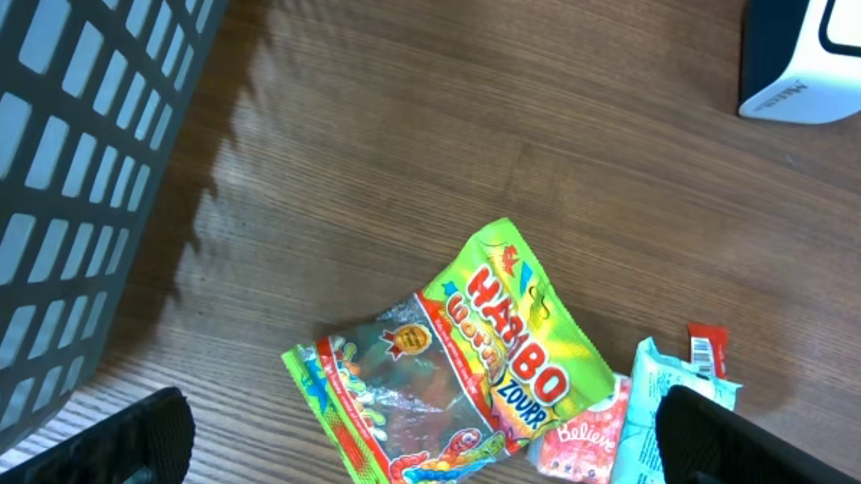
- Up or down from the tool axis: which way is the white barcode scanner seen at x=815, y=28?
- up
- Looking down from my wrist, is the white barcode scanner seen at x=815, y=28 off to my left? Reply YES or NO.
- NO
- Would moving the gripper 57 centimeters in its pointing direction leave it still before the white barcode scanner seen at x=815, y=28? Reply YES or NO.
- NO
